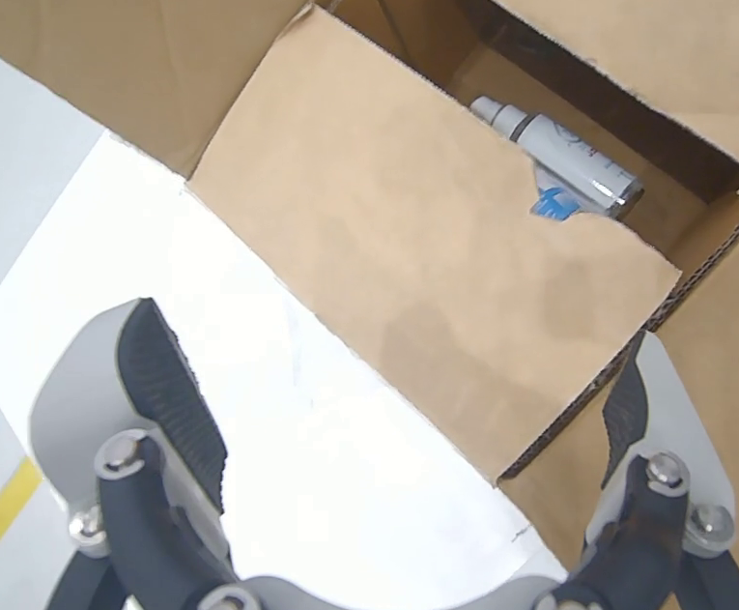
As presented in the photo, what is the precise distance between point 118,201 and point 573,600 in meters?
0.476

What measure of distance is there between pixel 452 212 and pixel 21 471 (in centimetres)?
162.0

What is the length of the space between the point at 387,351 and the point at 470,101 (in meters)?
0.254

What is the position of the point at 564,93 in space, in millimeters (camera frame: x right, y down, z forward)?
(151, -165, 348)

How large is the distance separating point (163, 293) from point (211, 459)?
1.116ft

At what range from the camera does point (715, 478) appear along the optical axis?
0.266 feet

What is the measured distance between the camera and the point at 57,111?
56.44 inches

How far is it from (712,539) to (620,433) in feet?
0.096

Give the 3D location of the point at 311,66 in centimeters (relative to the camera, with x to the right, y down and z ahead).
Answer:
(-3.0, -12.3, 24.0)

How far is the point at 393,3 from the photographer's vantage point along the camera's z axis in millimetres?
283

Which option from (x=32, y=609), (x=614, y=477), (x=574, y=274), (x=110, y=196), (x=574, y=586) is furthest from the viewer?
(x=32, y=609)

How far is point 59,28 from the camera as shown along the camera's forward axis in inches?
8.75

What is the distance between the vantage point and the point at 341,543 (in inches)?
13.87

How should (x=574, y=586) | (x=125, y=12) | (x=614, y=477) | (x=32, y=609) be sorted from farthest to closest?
(x=32, y=609) → (x=125, y=12) → (x=614, y=477) → (x=574, y=586)

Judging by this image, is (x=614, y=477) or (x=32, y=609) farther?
(x=32, y=609)

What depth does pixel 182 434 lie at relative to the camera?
0.330 feet

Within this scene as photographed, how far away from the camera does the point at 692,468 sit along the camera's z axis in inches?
3.24

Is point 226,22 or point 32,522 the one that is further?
point 32,522

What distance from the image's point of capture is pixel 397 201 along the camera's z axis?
22.0 cm

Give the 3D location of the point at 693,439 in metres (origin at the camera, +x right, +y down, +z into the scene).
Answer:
(0.065, 0.027, 0.086)

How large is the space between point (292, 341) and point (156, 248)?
0.157m

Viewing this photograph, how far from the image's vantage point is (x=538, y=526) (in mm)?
188
